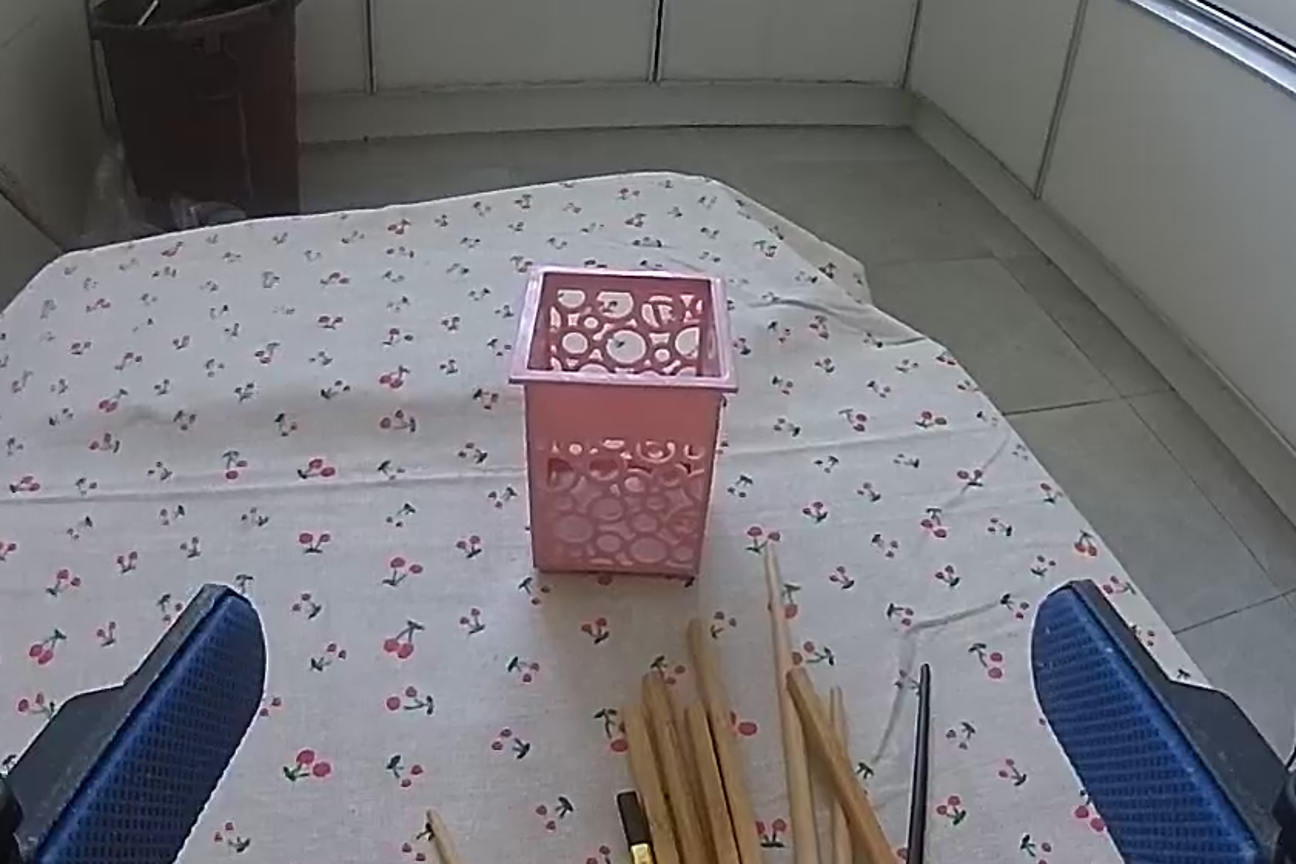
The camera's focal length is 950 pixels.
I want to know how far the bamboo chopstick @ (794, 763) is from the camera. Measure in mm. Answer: 311 millimeters.
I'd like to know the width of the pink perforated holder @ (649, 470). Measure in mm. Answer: 69 millimeters.
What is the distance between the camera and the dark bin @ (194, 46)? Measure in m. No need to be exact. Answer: 0.90 meters.
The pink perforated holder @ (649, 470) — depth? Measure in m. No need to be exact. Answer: 0.35 meters.
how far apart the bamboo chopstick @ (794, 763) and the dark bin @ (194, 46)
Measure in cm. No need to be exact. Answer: 92 centimeters.
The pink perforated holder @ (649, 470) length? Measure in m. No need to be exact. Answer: 0.12 meters.
